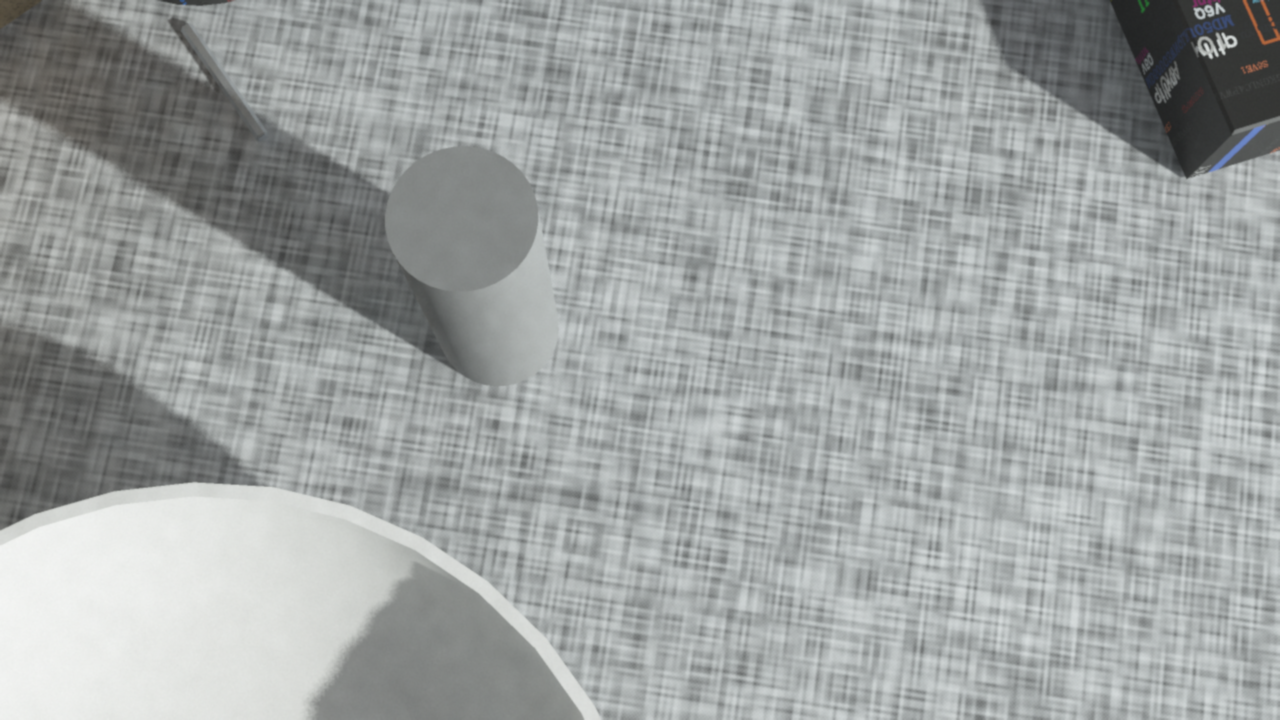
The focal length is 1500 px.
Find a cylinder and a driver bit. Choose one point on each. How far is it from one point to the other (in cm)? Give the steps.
Cylinder: at (476, 262), depth ≈ 29.6 cm
Driver bit: at (224, 82), depth ≈ 39.4 cm
Difference in the image plane ≈ 9.4 cm
Depth difference = 39.4 - 29.6 = 9.8 cm
Distance = sqrt(difference in the image plane^2 + depth difference^2) = sqrt(9.4^2 + 9.8^2) = 13.6 cm
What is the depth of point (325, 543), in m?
0.332
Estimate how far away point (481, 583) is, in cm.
31.3
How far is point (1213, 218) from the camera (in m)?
0.390
